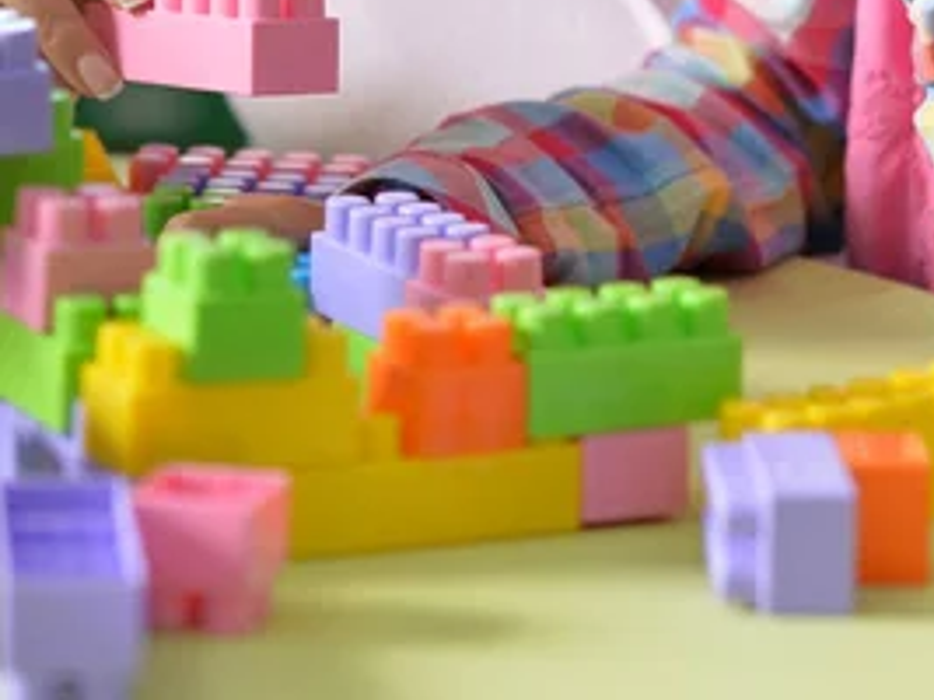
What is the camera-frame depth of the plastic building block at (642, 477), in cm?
120.1
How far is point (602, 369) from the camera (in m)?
1.20
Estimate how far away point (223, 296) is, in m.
1.18
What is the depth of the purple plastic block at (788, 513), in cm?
115.4
